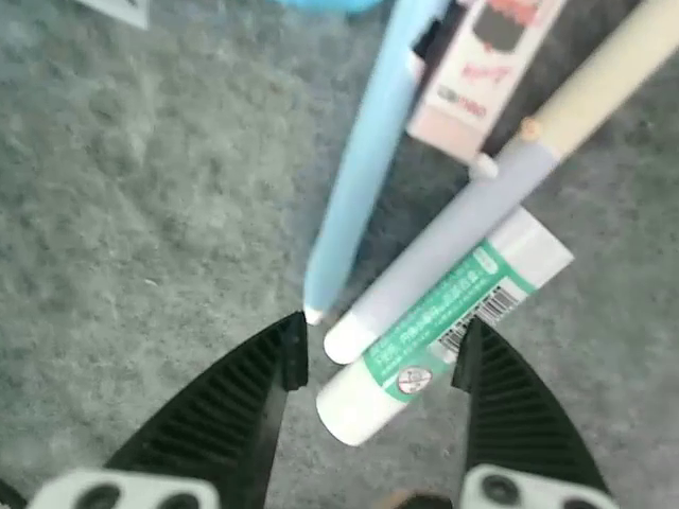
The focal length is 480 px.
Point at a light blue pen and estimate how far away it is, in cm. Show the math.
Position in the image: (371, 148)
Endpoints: (345, 149), (388, 165)
Size in the image = √((388 − 345)² + (165 − 149)²) = 46 px
True size ≈ 1.1 cm
Depth = focal length × true size / size in the image = 480 × 1.1 / 46 = 11.5 cm
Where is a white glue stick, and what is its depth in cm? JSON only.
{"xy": [446, 318], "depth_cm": 13.8}
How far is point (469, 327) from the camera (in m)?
0.129
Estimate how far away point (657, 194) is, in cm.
12.5
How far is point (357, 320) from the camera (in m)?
0.139
